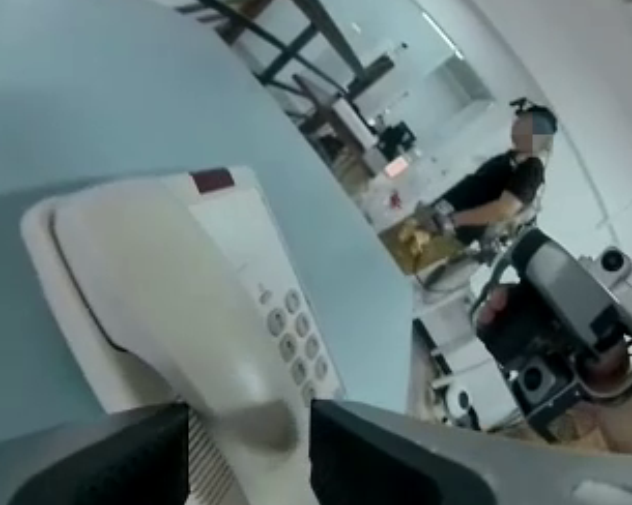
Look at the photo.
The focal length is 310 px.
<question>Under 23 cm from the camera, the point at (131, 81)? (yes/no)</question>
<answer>no</answer>
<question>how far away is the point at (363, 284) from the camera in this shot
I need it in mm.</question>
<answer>Its depth is about 519 mm.</answer>
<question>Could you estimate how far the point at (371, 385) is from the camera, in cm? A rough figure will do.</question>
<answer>The depth is 38 cm.</answer>
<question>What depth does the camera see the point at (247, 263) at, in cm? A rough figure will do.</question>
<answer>It's 19 cm away.</answer>
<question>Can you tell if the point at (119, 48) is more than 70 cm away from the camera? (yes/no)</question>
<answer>no</answer>
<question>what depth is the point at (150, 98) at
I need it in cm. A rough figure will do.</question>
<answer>Depth: 31 cm.</answer>
